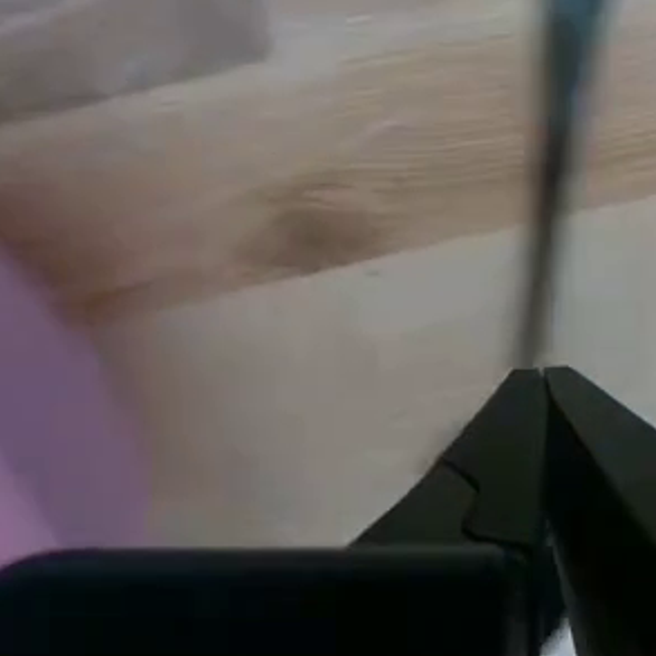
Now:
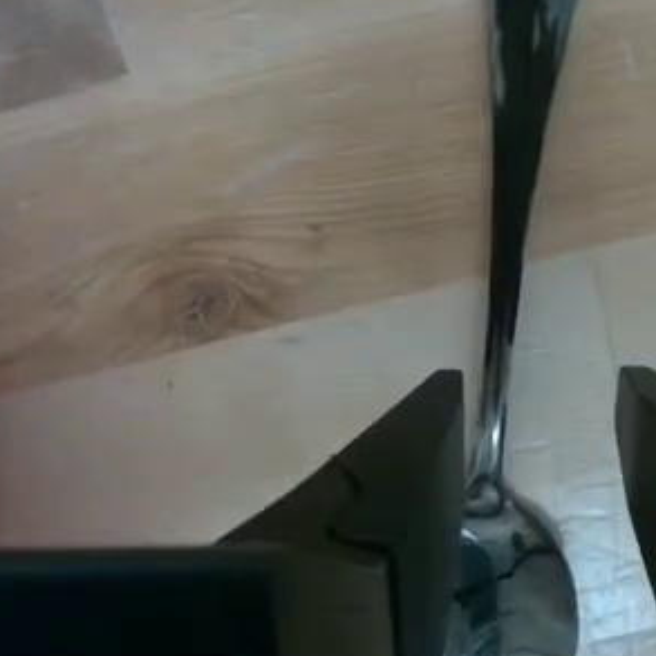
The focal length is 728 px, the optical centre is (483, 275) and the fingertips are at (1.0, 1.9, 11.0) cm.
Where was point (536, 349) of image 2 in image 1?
[570, 286]
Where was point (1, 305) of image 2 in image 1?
[156, 236]
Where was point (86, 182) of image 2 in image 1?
[231, 139]
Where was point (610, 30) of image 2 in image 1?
[632, 35]
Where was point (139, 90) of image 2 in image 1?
[279, 70]
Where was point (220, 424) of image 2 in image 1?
[314, 343]
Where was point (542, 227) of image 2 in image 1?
[574, 188]
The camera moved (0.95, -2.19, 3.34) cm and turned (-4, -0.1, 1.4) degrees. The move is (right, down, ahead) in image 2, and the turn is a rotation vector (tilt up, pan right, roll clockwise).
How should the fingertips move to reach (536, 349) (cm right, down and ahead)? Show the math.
In image 1: (570, 286)
Lens distortion: small
With the camera's turn undone = (570, 286) rotated by (4, 0.1, -1.4) degrees = (571, 233)
Shift in y = 233 - 349 = -116 px
Pixels from centre = 233 - 275 = -42 px
Depth = (focal length * move down - pixels from centre * move ahead) / shift = (728 * (-2.19) - (-42) * 3.34) / (-116) = (-1594.32 - (-140.28)) / (-116) = -1454.04 / (-116) = 12.5 cm
Right of the camera = (x - centre x) * depth / focal length = (536 - 483) * 12.5 / 728 = 0.9 cm
Down from the camera = (y - centre y) * depth / focal length = (349 - 275) * 12.5 / 728 = 1.3 cm
Offset = (right, down, depth) - fingertips = (0.9, 1.3, 12.5) - (1.0, 1.9, 11.0) = (-0.1, -0.6, 1.5) cm
Between the fingers? no
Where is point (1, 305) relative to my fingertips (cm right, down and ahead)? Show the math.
In image 1: (156, 236)
Lens distortion: small
With the camera's turn undone = (156, 236) rotated by (4, 0.1, -1.4) degrees = (154, 193)
Shift in x = 154 - 1 = 153 px
Pixels from centre = 154 - 483 = -329 px
Depth = (focal length * move right - pixels from centre * move ahead) / shift = (728 * 0.95 - (-329) * 3.34) / 153 = (691.6 - (-1098.86)) / 153 = 1790.46 / 153 = 11.7 cm
Right of the camera ≈ -7.9 cm
Down from the camera ≈ 0.5 cm
Offset = (right, down, depth) - fingertips = (-7.9, 0.5, 11.7) - (1.0, 1.9, 11.0) = (-8.9, -1.4, 0.7) cm
Between the fingers? no
